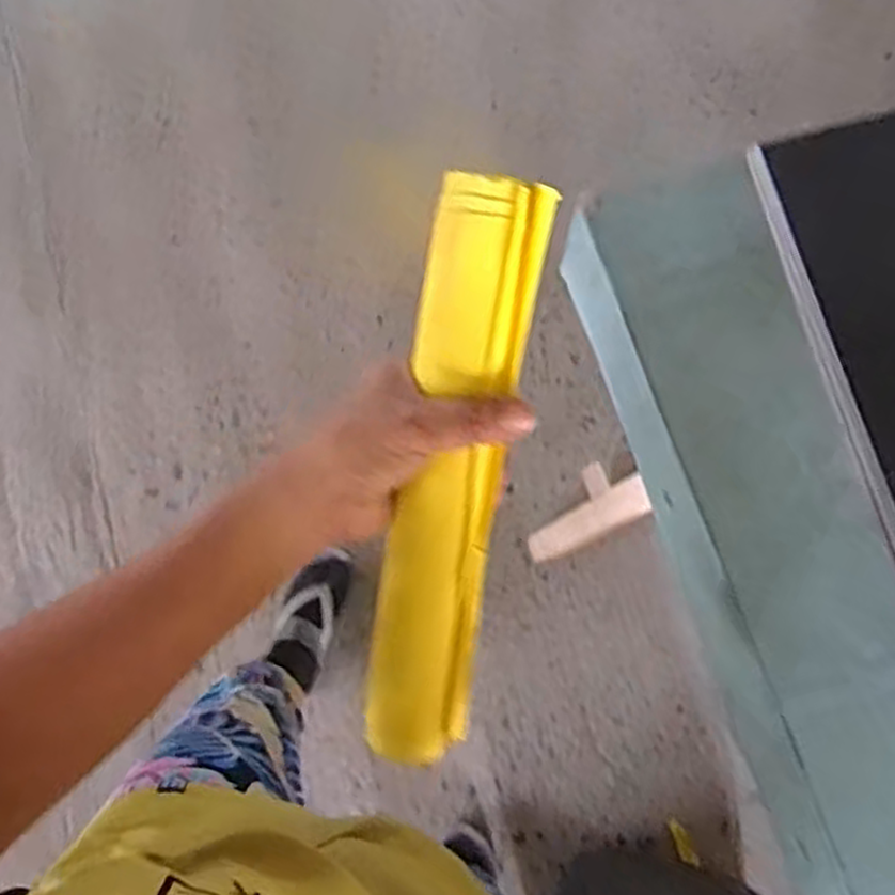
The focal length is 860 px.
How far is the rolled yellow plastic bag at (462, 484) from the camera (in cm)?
41.1
